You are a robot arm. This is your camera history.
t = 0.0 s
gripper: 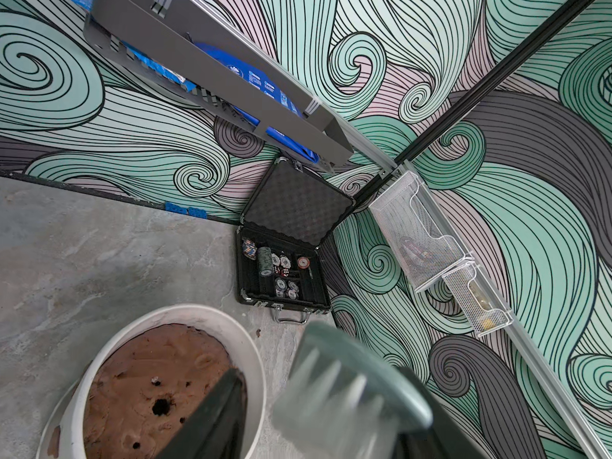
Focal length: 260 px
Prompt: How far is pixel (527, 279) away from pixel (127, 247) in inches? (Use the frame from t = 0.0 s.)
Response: 33.8 inches

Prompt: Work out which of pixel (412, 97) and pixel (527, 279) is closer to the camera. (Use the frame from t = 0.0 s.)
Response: pixel (527, 279)

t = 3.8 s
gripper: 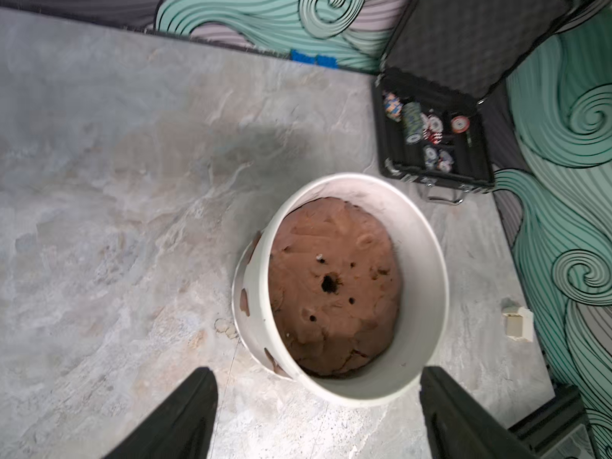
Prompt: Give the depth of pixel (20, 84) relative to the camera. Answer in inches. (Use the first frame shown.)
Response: 16.0 inches

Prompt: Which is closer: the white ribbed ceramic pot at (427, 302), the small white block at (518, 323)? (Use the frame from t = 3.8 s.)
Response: the white ribbed ceramic pot

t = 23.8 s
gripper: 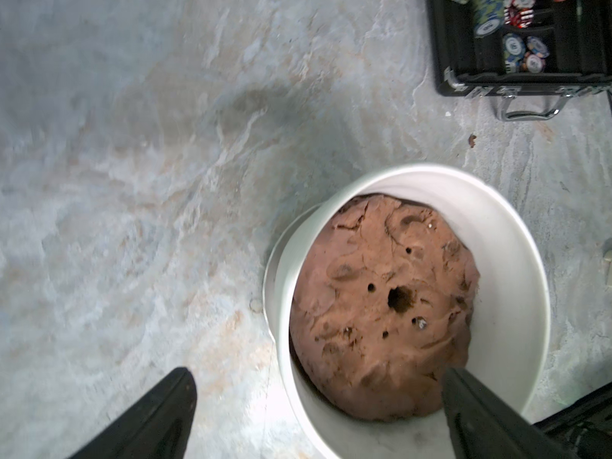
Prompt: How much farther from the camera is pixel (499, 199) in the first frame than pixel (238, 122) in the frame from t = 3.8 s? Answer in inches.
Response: 7.4 inches

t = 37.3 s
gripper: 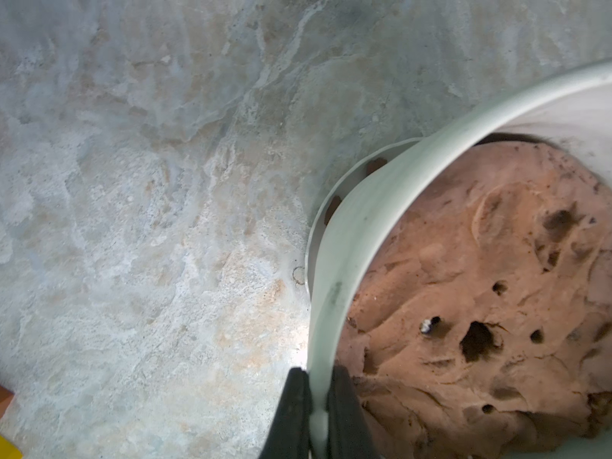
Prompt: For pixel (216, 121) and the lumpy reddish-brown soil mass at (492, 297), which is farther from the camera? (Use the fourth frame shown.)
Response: pixel (216, 121)

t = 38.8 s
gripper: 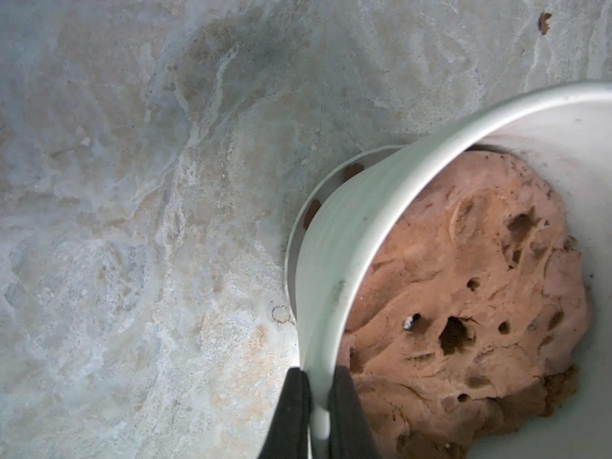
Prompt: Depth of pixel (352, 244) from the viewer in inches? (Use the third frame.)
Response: 8.5 inches

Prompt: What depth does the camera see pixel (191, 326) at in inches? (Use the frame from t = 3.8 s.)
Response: 13.0 inches

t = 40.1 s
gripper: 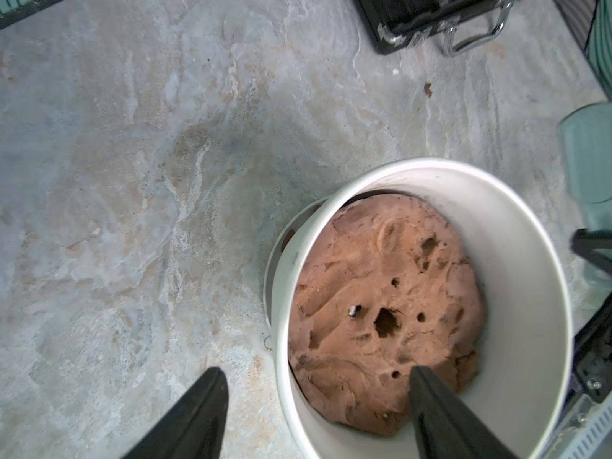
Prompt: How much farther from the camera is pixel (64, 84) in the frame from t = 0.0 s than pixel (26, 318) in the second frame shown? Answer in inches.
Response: 5.4 inches

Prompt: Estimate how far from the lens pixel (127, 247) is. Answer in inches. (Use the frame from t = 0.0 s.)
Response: 20.5 inches

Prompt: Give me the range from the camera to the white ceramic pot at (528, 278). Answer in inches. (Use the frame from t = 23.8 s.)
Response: 7.4 inches

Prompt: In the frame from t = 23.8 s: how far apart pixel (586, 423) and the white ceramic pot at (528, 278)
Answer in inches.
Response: 15.3 inches

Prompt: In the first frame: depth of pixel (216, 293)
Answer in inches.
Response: 23.0 inches

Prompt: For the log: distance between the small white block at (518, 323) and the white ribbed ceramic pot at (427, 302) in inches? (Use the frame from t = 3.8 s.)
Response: 15.0 inches

